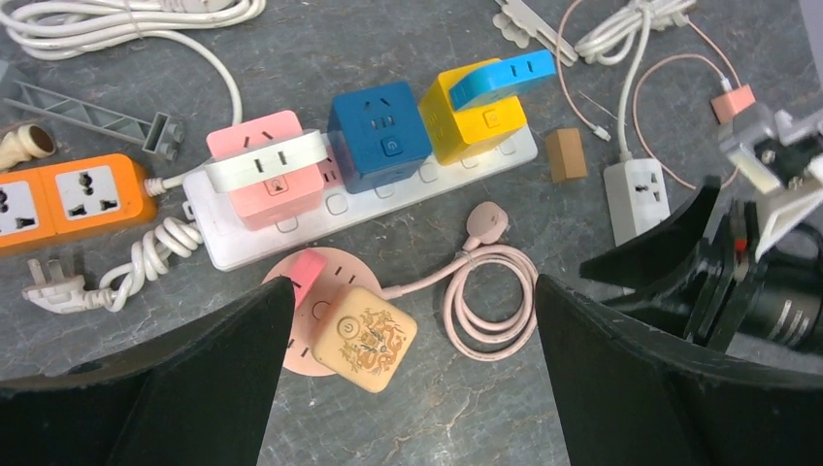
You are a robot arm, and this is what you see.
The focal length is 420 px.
Query: Which is safer from a crop that removes the top part of the photo, the beige cube plug at 367,338 or the blue cube at 378,131?
[1] the blue cube
[2] the beige cube plug
Result: [2] the beige cube plug
Query: Suppose the orange power strip at 68,199 gets bumped rightward in the photo. Does that move it toward the centre?
[1] no
[2] yes
Result: [2] yes
Query: Which of the orange power strip at 68,199 or the beige cube plug at 367,338 sits with a smaller gap to the image's lower border?
[1] the beige cube plug
[2] the orange power strip
Result: [1] the beige cube plug
Query: Were the wrist camera rolled upside down about its lens axis, would the orange power strip at 68,199 show up to the left or right of the white power strip at 292,238?
[1] left
[2] right
Result: [2] right
